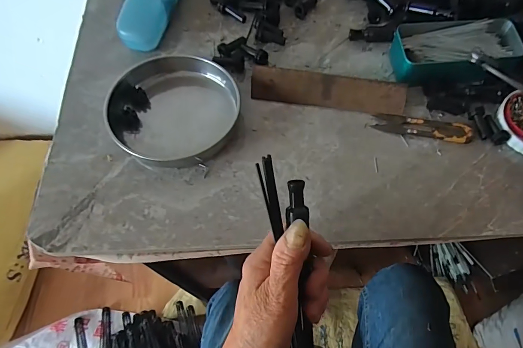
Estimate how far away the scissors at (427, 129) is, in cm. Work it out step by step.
Edge pixels: (370, 124), (473, 137)
True span across the view ≈ 12.1 cm
Span in pixels = √((473 - 370)² + (137 - 124)²) = 104 px
Focal length ≈ 340 px
Distance from the camera = focal length · true span / span in pixels = 340 · 12.1 / 104 = 39.6 cm
